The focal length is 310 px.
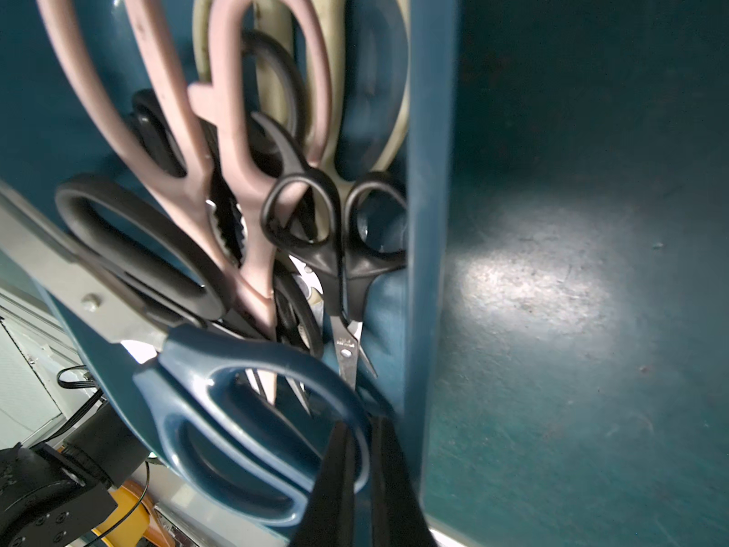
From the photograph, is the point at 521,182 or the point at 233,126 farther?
the point at 521,182

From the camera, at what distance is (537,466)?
6.28 inches

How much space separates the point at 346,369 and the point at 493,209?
9.4 cm

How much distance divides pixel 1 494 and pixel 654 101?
0.37 meters

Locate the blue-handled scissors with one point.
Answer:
[245, 417]

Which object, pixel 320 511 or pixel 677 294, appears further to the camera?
pixel 677 294

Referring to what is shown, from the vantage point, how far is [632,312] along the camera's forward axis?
0.11 metres

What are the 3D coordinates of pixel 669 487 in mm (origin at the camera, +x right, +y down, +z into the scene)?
(128, 84, 139)

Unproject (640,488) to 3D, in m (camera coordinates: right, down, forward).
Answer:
(0.121, 0.088, 0.144)

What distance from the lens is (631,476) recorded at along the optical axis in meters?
0.14

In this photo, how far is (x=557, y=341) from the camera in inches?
5.02

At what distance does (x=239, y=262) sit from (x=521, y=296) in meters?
0.11

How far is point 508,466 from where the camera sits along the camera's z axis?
167mm

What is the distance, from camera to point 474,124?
0.10m

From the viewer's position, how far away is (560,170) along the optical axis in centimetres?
10.2

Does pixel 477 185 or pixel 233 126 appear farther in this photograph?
pixel 477 185

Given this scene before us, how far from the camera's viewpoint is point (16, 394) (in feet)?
1.38

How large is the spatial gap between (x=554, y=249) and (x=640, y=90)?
0.153 feet
